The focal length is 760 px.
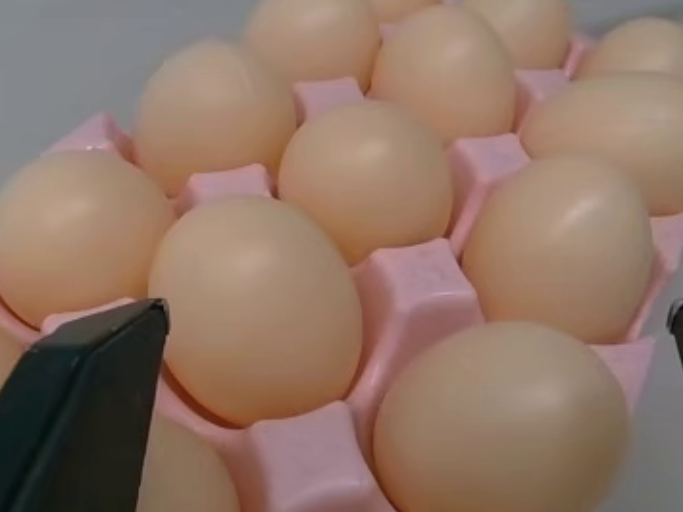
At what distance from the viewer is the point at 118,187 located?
5.66 inches

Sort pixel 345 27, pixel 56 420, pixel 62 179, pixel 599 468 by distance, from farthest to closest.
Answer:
1. pixel 345 27
2. pixel 62 179
3. pixel 599 468
4. pixel 56 420

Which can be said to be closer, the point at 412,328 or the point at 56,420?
the point at 56,420

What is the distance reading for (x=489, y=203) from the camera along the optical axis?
0.16m

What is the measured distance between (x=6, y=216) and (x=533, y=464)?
0.10 metres

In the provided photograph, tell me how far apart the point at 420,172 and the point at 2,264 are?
0.08 meters

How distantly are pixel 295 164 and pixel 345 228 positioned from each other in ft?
0.06

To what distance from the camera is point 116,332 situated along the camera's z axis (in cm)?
8.2

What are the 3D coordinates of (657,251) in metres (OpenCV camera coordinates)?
(0.068, -0.001, 0.162)

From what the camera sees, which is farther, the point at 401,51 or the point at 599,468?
the point at 401,51

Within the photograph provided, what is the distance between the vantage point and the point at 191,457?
0.11m

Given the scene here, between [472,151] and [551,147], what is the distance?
0.70 inches

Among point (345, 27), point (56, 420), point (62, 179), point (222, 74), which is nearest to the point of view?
point (56, 420)

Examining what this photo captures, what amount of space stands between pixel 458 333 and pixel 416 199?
0.03 meters

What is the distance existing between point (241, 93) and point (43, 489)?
11.9cm

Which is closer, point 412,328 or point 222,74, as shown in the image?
point 412,328

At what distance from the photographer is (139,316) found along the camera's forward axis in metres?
0.09

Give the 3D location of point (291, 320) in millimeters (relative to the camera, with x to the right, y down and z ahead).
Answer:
(-8, 11, 126)

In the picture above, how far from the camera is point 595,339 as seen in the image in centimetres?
14.7

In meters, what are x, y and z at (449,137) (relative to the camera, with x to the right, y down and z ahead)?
(0.026, -0.028, 0.184)

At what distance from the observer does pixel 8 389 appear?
2.80 inches

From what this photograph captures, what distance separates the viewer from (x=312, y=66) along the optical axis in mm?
196

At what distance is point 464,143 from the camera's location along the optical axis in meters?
0.18
